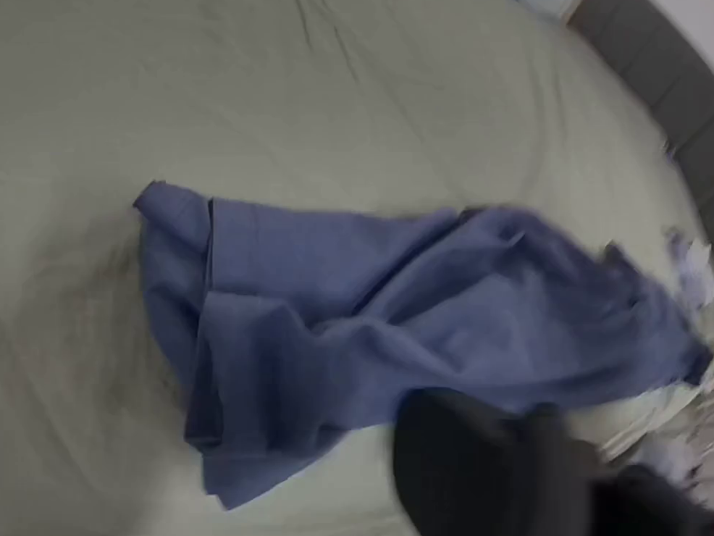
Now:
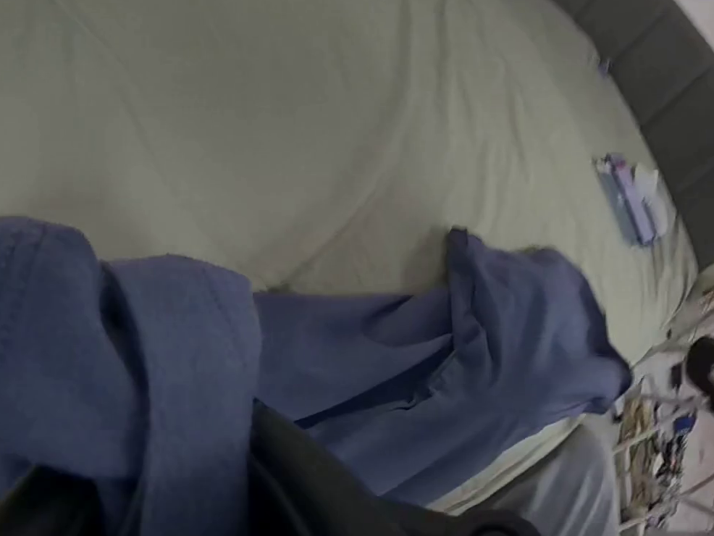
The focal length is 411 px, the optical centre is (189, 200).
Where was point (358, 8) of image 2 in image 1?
[511, 73]
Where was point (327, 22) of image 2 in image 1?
[498, 78]
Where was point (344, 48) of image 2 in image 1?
[511, 99]
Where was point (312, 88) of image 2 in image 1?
[502, 120]
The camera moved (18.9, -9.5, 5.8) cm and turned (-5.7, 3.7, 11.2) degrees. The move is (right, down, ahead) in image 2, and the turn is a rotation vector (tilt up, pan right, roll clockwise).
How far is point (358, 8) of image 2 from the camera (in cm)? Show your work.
Match in image 1: (511, 73)
Lens distortion: too large to triangulate
Estimated depth ≈ 37.7 cm
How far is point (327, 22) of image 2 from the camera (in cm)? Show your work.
Match in image 1: (498, 78)
Lens distortion: too large to triangulate
Estimated depth ≈ 35.0 cm
